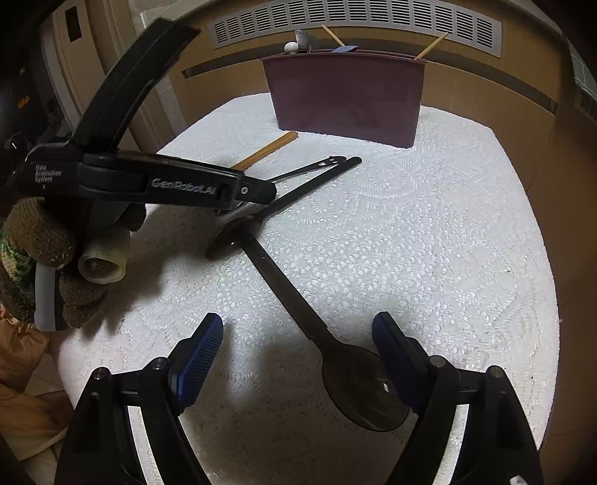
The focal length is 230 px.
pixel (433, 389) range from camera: 0.055 metres
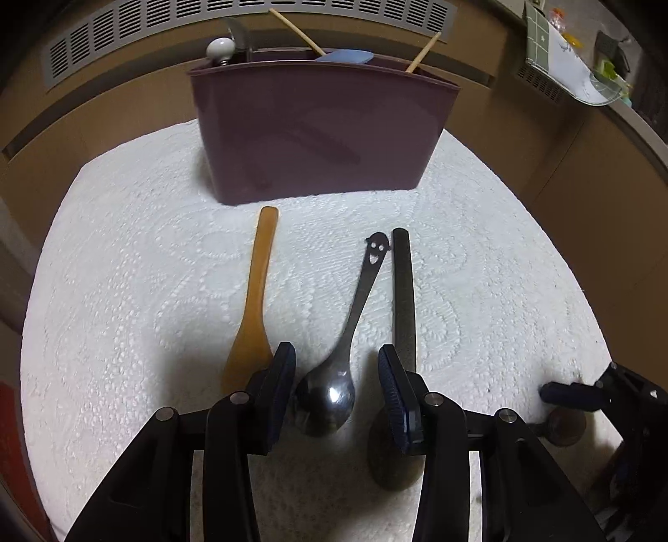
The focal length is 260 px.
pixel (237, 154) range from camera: 0.142 metres
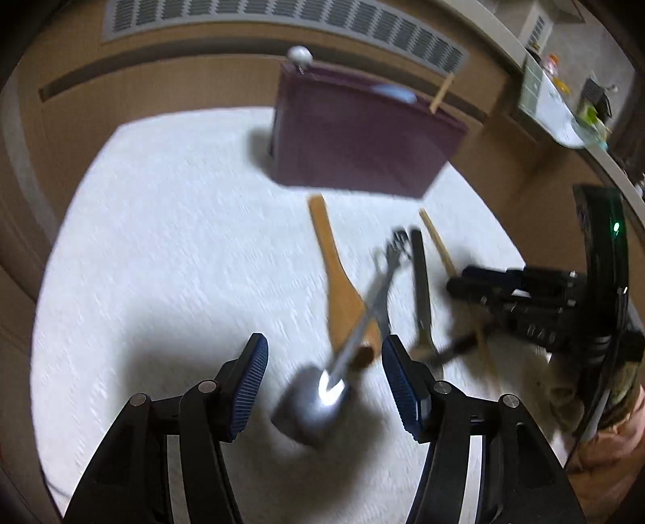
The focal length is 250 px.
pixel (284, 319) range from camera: 0.145 metres
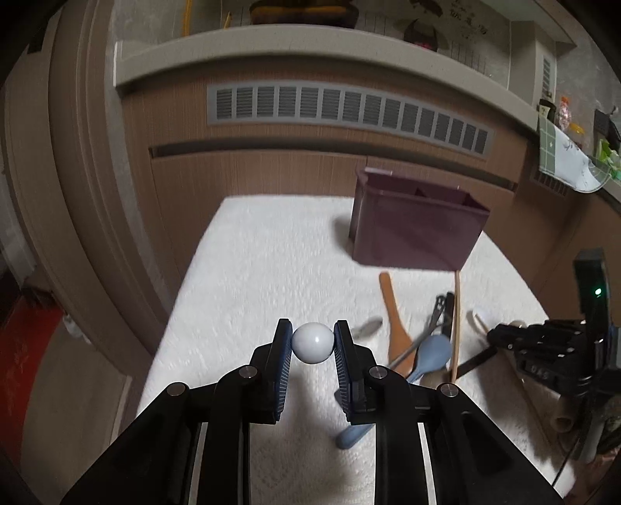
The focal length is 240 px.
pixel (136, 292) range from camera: 0.450 metres
